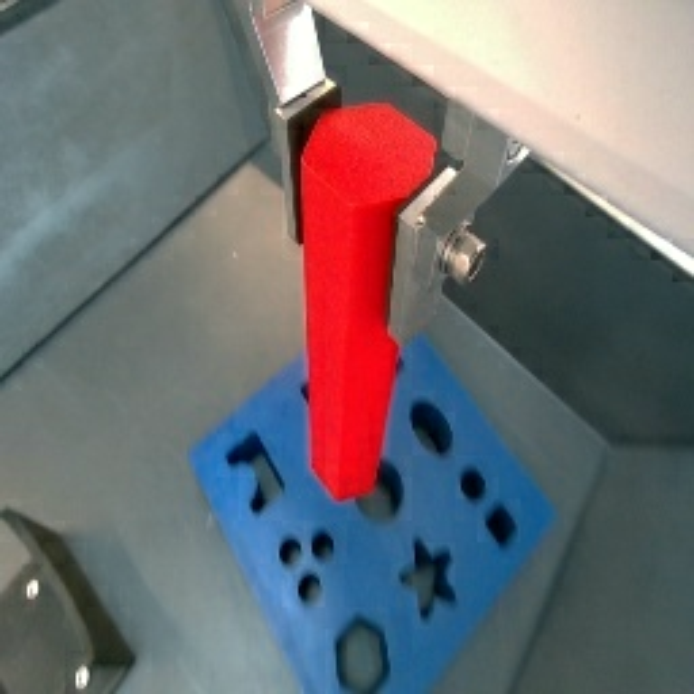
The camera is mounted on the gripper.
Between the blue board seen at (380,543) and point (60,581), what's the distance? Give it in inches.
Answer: approximately 9.9 in
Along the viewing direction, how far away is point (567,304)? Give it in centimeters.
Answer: approximately 41.2 cm
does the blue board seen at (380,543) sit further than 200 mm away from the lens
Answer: yes
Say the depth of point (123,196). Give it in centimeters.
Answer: approximately 49.5 cm
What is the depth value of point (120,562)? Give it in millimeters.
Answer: approximately 383 mm
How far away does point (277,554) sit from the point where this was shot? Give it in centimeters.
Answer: approximately 34.2 cm
